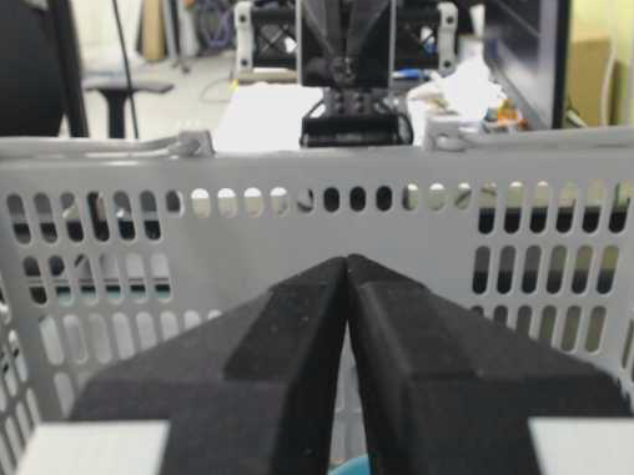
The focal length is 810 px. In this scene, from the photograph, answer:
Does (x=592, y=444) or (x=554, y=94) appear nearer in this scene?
(x=592, y=444)

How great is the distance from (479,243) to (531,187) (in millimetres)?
47

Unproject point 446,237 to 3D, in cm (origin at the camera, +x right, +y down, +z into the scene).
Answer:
(7.6, 0.0, 47.8)

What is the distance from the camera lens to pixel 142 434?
7.9 cm

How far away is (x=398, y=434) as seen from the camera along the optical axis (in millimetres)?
92

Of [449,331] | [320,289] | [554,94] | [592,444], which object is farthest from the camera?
[554,94]

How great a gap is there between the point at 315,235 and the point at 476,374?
39.1 centimetres

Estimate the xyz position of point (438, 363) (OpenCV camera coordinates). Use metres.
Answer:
(0.014, 0.014, 0.091)

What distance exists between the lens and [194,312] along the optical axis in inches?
19.92

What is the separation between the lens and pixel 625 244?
18.70 inches

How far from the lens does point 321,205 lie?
46.9cm

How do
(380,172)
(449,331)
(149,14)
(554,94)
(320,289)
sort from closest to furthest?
(449,331)
(320,289)
(380,172)
(554,94)
(149,14)

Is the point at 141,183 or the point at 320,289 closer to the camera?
the point at 320,289

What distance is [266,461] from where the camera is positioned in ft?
0.26

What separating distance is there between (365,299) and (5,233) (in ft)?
1.30

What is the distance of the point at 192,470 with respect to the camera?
0.08 metres

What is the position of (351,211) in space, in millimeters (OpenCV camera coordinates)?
(20, -15, 473)

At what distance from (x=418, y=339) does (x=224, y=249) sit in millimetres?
386

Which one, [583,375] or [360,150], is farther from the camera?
[360,150]

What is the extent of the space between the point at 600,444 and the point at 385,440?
0.125 ft

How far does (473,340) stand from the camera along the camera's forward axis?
3.88 inches

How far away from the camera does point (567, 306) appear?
49.0cm
